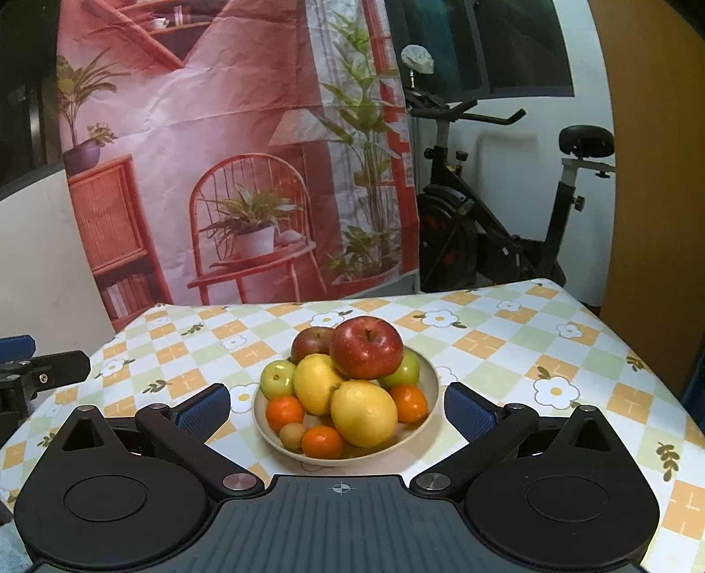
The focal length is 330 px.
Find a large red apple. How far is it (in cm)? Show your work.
Location: (365, 345)
Endpoints: (329, 347), (403, 347)
Size in the image = 403 - 329 = 74 px
Actual size ≈ 6.7 cm
Distance from the camera = focal length × actual size / size in the image = 330 × 6.7 / 74 = 29.9 cm
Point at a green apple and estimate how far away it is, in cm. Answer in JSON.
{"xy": [407, 373], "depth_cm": 32.0}
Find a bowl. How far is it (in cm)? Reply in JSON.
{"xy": [429, 385], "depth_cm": 32.8}
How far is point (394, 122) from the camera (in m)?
1.154
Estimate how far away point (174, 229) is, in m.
0.863
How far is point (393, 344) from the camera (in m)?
0.287
